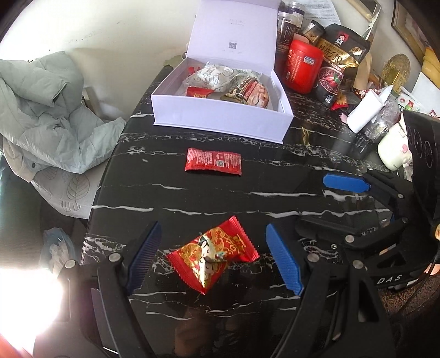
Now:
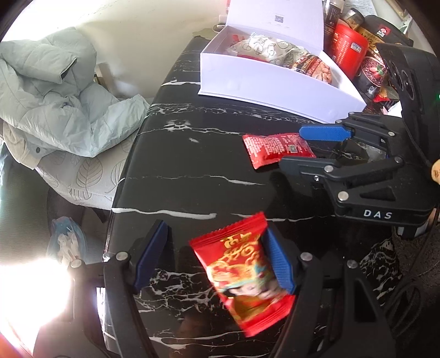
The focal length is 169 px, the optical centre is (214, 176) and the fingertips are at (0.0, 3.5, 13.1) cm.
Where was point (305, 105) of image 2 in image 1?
[235, 126]
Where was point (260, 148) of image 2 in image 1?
[193, 157]
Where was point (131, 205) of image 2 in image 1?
[103, 204]
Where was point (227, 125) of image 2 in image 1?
[169, 148]
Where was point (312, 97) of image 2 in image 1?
[241, 120]
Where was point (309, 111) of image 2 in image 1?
[240, 130]
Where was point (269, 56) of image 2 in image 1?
[214, 85]
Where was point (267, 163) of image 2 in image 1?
[193, 169]
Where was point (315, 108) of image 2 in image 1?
[245, 127]
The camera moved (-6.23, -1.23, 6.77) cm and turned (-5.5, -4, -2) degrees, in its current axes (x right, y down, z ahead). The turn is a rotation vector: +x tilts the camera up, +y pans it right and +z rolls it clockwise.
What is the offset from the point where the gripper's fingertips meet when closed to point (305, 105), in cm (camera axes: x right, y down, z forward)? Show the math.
In image 1: (235, 126)
Lens distortion: too large to triangulate
Depth ≈ 17.9 cm
Right of the camera ≈ 11.5 cm
Down from the camera ≈ -9.0 cm
Offset = (right, down, depth) − fingertips = (11.5, -9.0, 17.9) − (0.0, 3.5, 13.1) = (11.5, -12.5, 4.8) cm
If I closed now, would that point be between the fingertips? no
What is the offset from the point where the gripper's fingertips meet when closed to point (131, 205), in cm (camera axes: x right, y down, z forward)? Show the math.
In image 1: (103, 204)
Lens distortion: too large to triangulate
Depth ≈ 13.1 cm
Right of the camera ≈ -7.2 cm
Down from the camera ≈ 2.5 cm
Offset = (right, down, depth) − fingertips = (-7.2, 2.5, 13.1) − (0.0, 3.5, 13.1) = (-7.2, -1.0, 0.0) cm
If I closed now, would that point be between the fingertips? no
